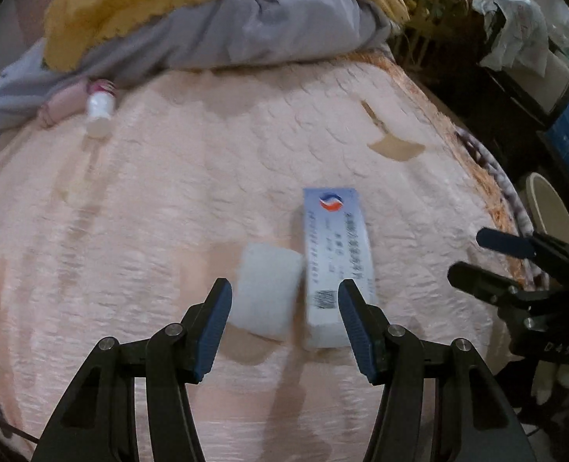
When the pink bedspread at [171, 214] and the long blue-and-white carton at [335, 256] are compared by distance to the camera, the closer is the long blue-and-white carton.
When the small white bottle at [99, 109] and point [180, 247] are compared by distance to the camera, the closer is point [180, 247].
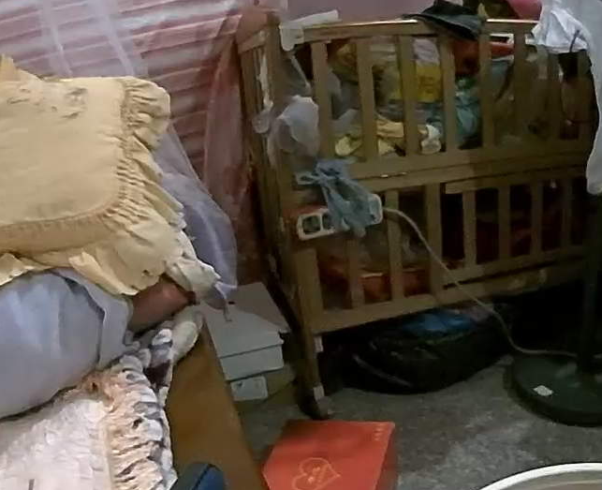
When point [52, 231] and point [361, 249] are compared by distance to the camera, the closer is point [52, 231].
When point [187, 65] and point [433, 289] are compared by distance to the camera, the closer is point [433, 289].
